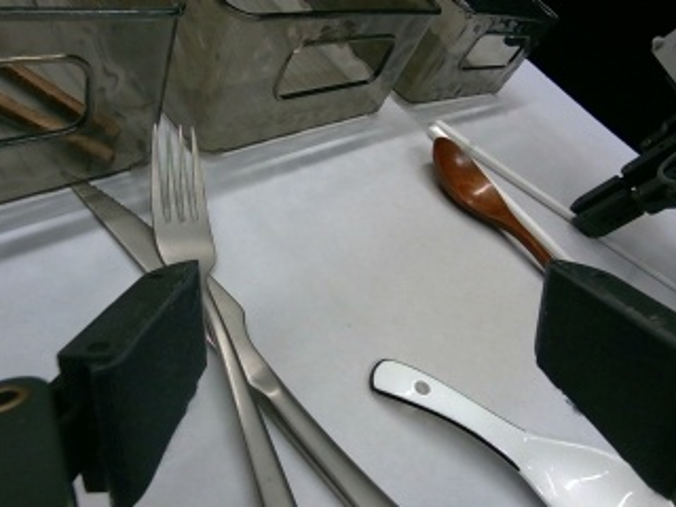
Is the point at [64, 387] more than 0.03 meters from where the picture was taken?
Yes
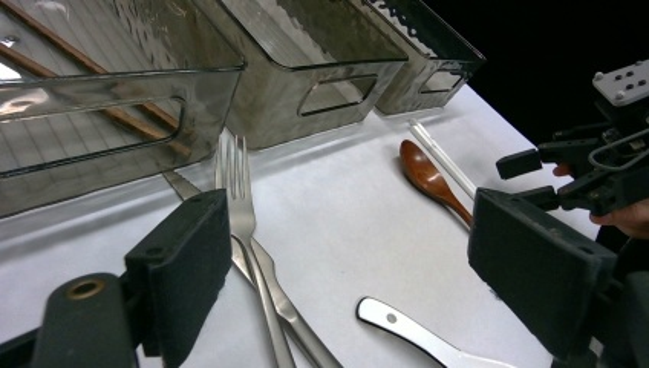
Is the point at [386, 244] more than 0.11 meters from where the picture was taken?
Yes
